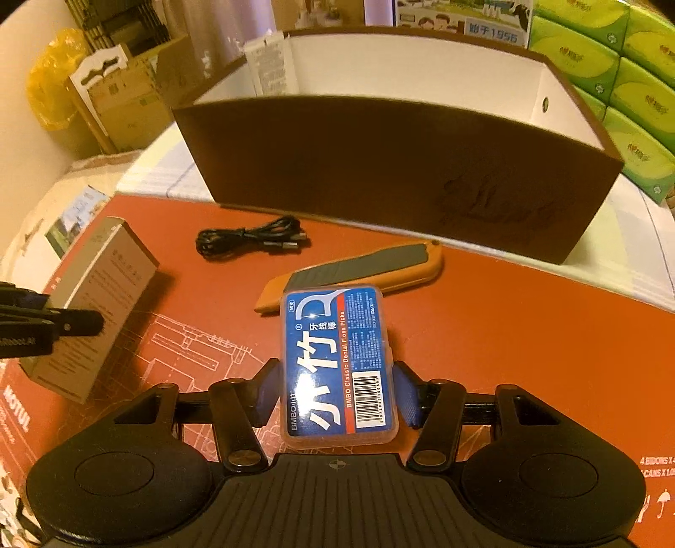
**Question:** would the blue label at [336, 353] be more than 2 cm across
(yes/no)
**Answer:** Yes.

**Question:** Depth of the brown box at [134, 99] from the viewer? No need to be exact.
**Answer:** About 80 cm.

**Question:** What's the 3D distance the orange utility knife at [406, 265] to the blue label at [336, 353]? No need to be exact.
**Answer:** About 11 cm.

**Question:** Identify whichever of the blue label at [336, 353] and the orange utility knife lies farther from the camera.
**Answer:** The orange utility knife.

